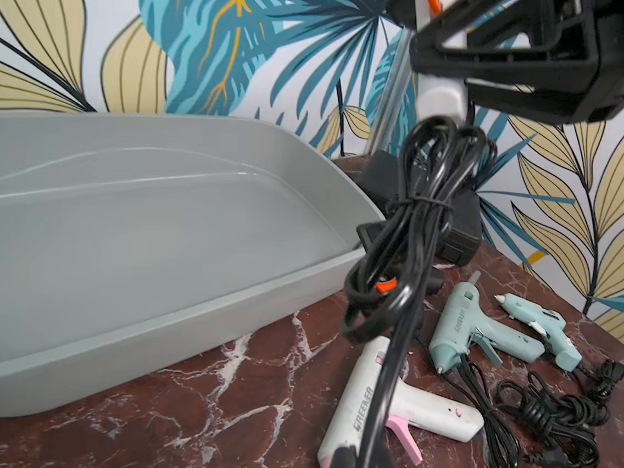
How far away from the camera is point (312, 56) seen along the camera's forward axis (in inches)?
26.78

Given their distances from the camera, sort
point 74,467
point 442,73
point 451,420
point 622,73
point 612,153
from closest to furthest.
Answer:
point 622,73 → point 442,73 → point 74,467 → point 451,420 → point 612,153

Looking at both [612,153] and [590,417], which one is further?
[612,153]

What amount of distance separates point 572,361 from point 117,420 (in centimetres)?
53.6

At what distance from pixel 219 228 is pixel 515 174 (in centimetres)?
56.1

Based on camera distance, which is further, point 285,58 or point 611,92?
point 285,58

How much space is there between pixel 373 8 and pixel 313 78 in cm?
17.2

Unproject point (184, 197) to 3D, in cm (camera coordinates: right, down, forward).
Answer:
(-17.7, -4.7, 55.9)

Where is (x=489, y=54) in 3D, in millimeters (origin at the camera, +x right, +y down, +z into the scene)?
(78, -73, 155)

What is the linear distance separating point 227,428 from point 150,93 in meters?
0.42

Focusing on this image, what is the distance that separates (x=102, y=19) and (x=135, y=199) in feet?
0.65

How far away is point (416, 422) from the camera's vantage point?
1.163ft

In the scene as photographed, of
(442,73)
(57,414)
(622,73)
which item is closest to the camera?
(622,73)

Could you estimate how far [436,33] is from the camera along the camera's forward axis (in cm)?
16.8

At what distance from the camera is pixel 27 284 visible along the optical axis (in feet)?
1.29

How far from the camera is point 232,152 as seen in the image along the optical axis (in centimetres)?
62.3

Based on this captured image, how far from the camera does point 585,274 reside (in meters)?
0.63

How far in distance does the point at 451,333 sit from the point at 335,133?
1.729ft

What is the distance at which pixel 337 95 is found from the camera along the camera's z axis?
0.77 metres

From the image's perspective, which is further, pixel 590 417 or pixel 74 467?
pixel 590 417

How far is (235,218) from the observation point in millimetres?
554

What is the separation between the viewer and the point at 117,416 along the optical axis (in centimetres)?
32.3

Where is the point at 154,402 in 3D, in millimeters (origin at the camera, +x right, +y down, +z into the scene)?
(-134, 139, 338)
